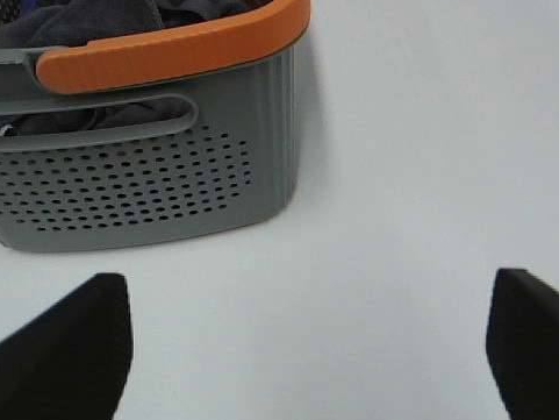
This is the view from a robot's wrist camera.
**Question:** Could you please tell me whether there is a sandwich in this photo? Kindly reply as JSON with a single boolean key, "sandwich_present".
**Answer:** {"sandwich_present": false}

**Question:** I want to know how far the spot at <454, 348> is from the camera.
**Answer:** About 14.8in from the camera.

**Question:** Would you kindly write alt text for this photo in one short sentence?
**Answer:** A grey perforated basket with an orange edge holds dark fabric on a white surface.

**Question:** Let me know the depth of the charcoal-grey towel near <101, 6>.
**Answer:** It's about 16.9in away.

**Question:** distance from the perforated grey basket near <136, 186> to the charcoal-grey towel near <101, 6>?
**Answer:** About 6.1in, straight-line.

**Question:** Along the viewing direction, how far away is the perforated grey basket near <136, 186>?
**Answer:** It's 14.7in away.

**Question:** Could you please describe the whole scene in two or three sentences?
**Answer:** A grey plastic basket with rows of small holes and an orange rim or handle sits at the upper left on a plain white surface, with dark fabric inside it. The rest of the surface is empty. Two black shapes, probably the gripper's fingers, come into view at the lower left and lower right edges.

